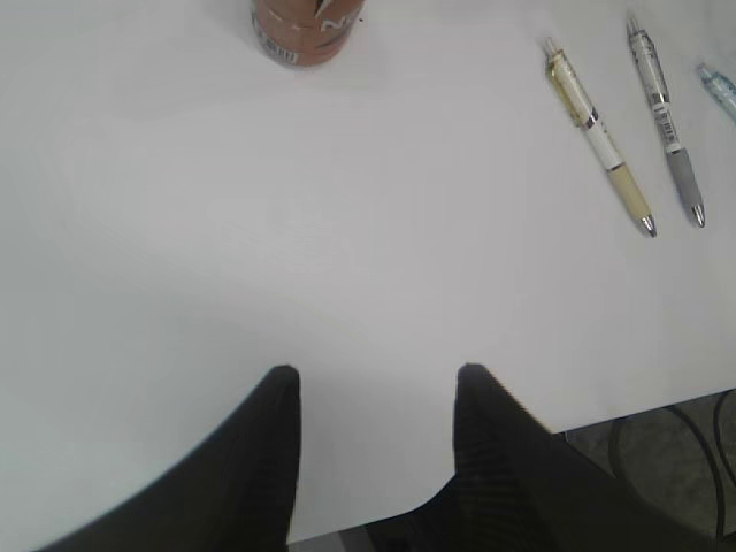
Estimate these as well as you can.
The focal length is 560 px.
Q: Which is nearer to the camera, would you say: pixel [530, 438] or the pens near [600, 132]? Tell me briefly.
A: From the camera's viewpoint, the closer of pixel [530, 438] and the pens near [600, 132] is pixel [530, 438].
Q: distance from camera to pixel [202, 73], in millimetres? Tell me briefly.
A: Pixel [202, 73] appears at a camera distance of 307 millimetres.
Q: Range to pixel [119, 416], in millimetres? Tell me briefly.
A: Seen from the camera, pixel [119, 416] lies at a depth of 294 millimetres.
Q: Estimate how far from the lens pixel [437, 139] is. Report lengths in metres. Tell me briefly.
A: The depth of pixel [437, 139] is 0.34 metres.
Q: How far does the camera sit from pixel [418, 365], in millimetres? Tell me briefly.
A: In camera coordinates, pixel [418, 365] has a depth of 331 millimetres.
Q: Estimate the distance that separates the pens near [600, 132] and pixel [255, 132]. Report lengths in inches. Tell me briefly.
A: The direct distance between the pens near [600, 132] and pixel [255, 132] works out to 8 inches.
